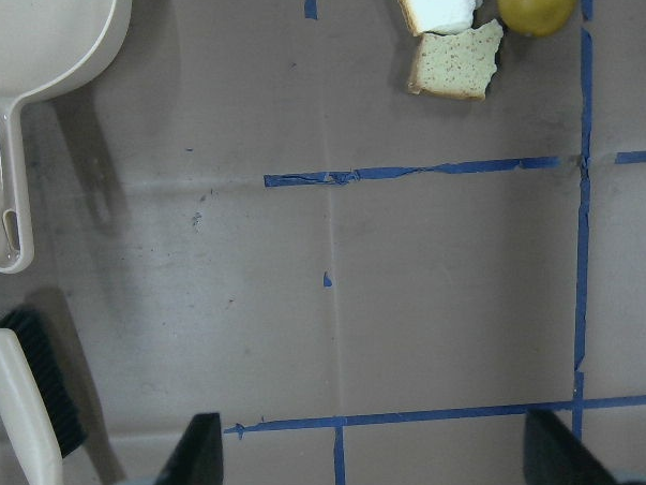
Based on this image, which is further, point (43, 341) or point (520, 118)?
point (43, 341)

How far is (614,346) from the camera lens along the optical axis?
47.6 centimetres

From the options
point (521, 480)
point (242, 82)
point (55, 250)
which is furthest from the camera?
point (521, 480)

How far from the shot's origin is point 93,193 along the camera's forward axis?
457 mm

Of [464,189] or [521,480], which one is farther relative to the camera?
[521,480]

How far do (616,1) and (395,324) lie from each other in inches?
13.55

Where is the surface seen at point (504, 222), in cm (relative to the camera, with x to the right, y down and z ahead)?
(16.7, -1.8, 45.6)

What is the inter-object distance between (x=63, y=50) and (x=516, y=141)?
0.406 m

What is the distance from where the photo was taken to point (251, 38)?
0.431 meters

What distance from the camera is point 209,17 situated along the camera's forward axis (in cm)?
42.9

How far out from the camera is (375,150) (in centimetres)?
44.7

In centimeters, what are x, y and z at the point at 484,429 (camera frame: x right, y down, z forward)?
(16.1, 18.6, 49.2)

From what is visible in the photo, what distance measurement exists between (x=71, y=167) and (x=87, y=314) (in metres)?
0.138

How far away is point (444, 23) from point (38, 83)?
13.96 inches

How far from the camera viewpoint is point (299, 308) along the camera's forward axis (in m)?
0.473

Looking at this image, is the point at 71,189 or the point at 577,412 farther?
the point at 577,412

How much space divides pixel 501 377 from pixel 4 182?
0.464 m

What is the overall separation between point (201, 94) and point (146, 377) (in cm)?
27.2

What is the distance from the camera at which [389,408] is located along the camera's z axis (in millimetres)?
489

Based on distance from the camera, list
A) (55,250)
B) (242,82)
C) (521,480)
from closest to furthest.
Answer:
(242,82) → (55,250) → (521,480)

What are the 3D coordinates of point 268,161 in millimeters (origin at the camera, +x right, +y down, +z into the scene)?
(-49, -73, 449)

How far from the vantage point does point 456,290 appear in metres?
0.468

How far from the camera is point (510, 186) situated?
0.451 m
